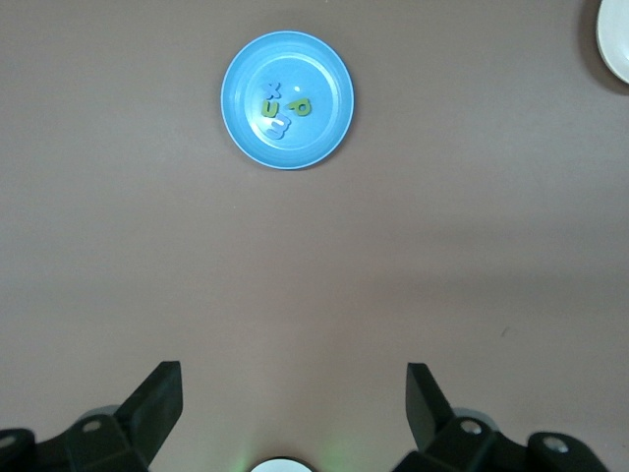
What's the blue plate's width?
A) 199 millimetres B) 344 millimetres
A
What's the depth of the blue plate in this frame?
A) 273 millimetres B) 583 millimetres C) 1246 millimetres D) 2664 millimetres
B
